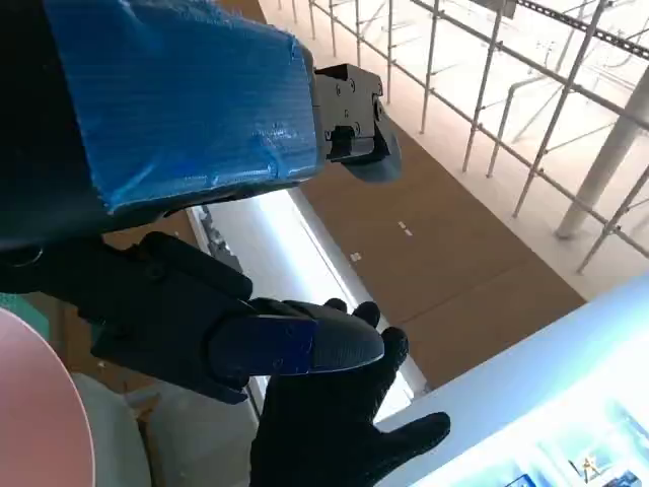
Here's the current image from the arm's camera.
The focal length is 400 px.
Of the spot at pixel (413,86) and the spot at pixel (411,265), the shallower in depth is the spot at pixel (411,265).
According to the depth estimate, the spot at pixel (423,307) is 2.06 m from the camera.
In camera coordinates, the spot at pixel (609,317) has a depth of 1.10 m.
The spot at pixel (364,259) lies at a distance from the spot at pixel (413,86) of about 1.90 m.
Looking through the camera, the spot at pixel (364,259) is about 2.29 m away.
